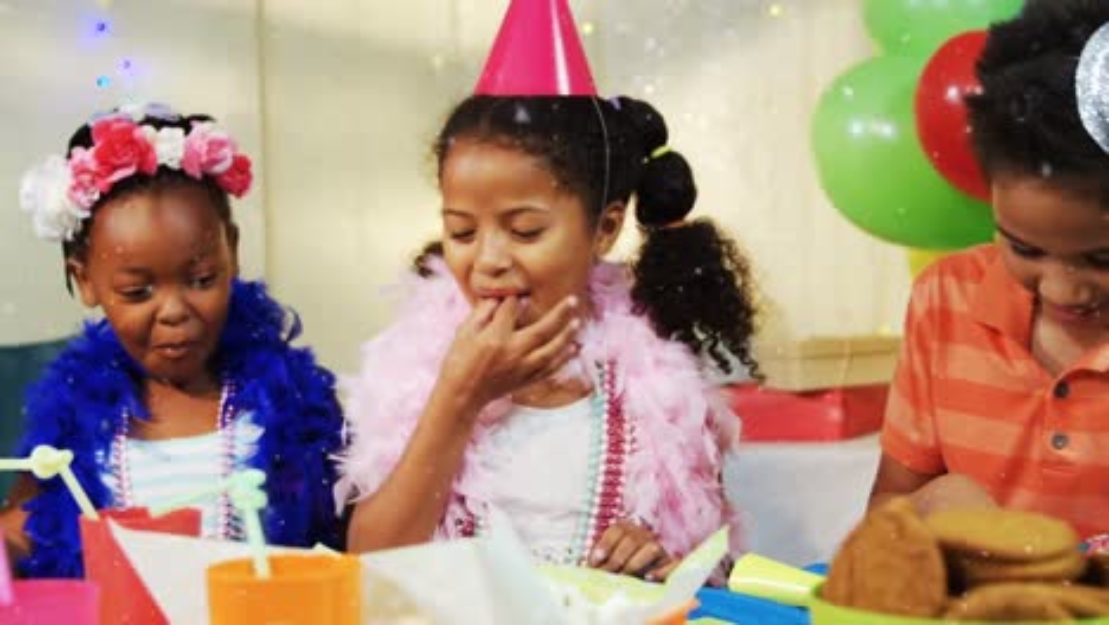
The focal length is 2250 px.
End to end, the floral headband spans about 0.2 metres.
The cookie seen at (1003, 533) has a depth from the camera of 1.3 metres.
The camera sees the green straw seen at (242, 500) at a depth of 1.4 metres.
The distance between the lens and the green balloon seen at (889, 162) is 2.2 metres.
